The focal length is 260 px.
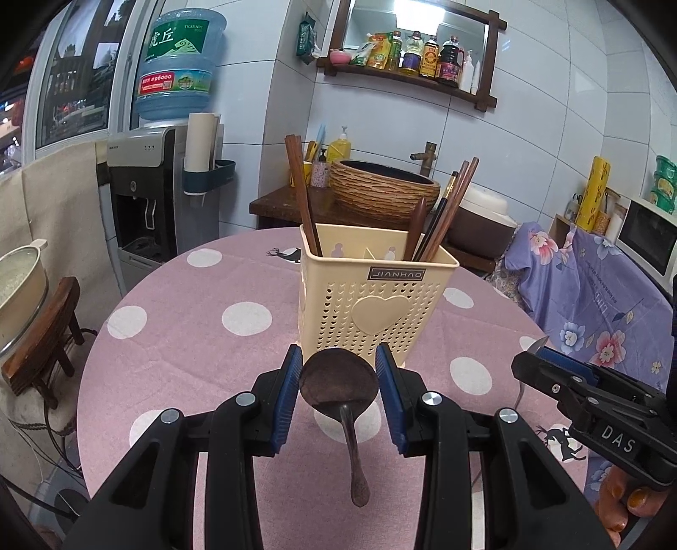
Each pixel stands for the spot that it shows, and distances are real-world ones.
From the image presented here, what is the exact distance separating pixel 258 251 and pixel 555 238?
1307 millimetres

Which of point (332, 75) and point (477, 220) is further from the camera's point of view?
point (332, 75)

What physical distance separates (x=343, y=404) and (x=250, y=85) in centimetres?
89.8

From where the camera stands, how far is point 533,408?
0.25m

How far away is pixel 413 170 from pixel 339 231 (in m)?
0.95

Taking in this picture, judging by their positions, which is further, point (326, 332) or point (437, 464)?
point (326, 332)

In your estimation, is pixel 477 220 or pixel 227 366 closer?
pixel 227 366

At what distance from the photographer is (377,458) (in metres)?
0.20

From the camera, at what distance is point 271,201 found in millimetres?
796

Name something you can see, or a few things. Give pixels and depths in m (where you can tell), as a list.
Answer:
- water dispenser [148, 191]
- dark wooden spoon [354, 449]
- wooden handle [417, 229]: 0.260 m
- woven basin [385, 186]: 0.695 m
- pink dotted tablecloth [191, 339]: 0.282 m
- cream perforated utensil holder [373, 305]: 0.224 m

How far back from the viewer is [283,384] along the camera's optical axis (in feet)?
0.28

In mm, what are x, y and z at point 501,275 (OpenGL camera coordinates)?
(513, 1, -700)

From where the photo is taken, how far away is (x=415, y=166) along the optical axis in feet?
3.38

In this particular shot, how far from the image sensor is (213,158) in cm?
60.5

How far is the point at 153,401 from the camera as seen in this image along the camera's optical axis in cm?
19.5

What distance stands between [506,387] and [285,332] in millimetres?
321

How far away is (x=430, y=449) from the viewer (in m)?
0.06

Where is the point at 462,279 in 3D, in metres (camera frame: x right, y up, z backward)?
(0.283, -0.009, -0.545)
